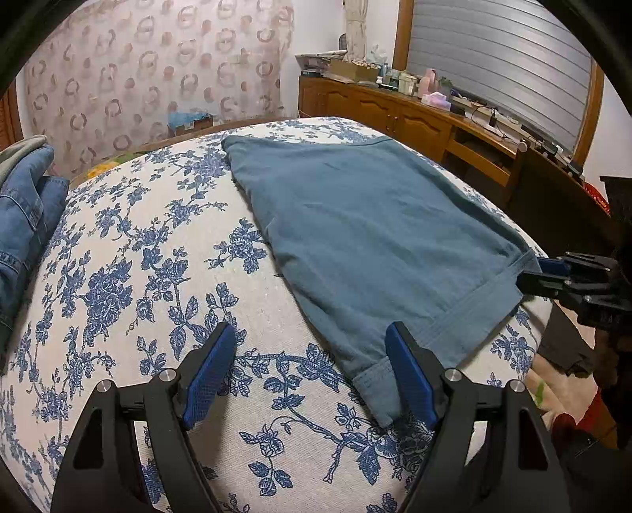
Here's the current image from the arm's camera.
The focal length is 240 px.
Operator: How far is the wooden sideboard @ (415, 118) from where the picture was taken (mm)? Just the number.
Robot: 1128
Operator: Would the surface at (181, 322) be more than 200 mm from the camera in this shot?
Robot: Nope.
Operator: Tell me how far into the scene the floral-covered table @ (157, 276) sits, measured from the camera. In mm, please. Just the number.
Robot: 147
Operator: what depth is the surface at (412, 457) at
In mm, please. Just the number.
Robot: 83
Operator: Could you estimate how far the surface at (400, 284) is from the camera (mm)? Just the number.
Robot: 151
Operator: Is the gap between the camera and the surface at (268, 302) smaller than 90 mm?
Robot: Nope.
